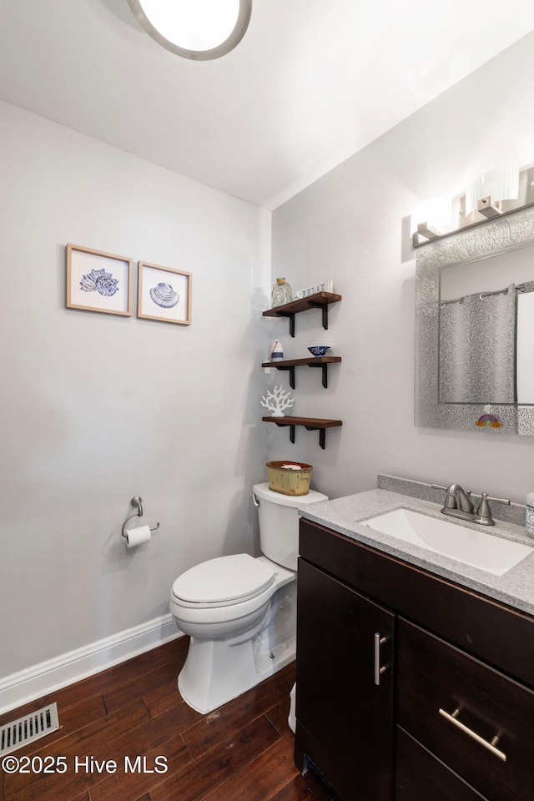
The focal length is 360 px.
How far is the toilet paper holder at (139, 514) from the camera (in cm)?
175.8
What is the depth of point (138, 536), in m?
1.683
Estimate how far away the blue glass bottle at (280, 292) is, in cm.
202.9
